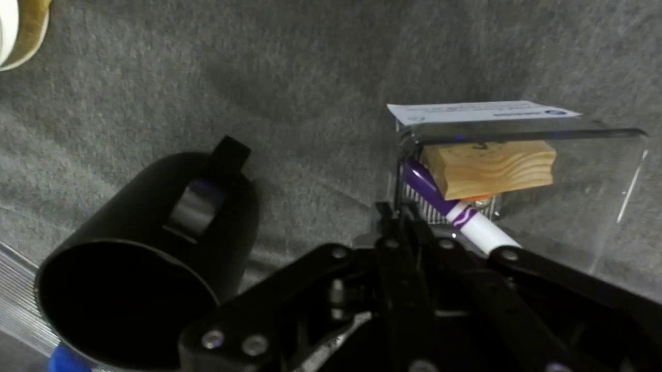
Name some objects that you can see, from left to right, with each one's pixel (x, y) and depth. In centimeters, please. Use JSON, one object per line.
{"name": "clear ribbed plastic tray", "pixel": [20, 319], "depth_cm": 32.3}
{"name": "black mug", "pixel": [175, 244], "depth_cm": 16.1}
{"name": "clear plastic container", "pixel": [571, 221], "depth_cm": 26.1}

